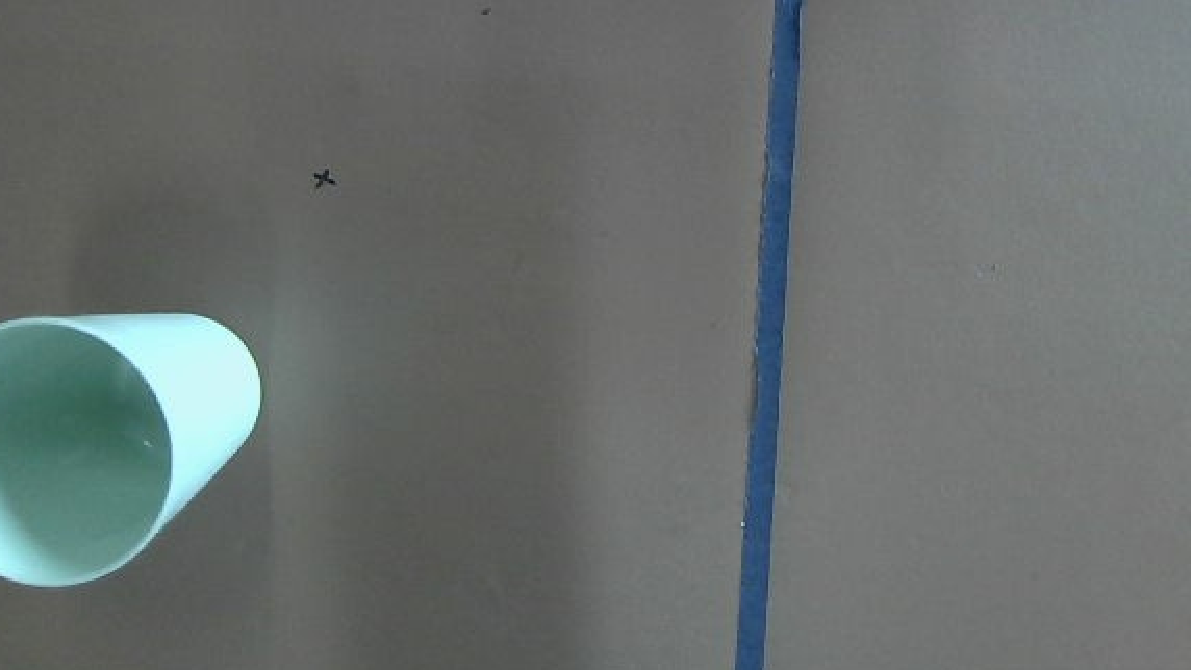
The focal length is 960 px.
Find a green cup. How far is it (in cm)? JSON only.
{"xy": [107, 415], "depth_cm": 34.4}
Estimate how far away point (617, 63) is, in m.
0.346
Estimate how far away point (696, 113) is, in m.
0.345
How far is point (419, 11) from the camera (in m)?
0.347
